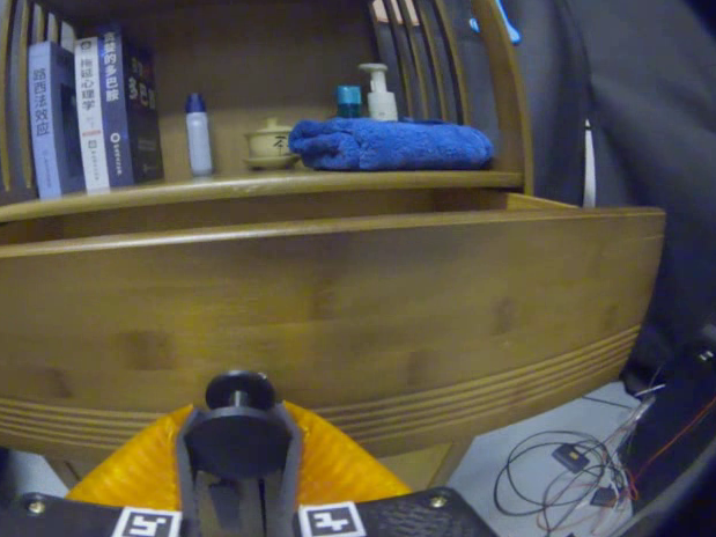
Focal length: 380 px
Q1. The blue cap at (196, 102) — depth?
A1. 44.6 cm

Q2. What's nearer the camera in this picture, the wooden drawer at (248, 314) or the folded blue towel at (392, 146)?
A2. the wooden drawer

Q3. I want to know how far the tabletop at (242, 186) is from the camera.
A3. 26.3 cm

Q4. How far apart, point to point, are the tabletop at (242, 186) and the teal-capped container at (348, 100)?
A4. 33.9 cm

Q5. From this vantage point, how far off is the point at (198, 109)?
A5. 44.7 cm

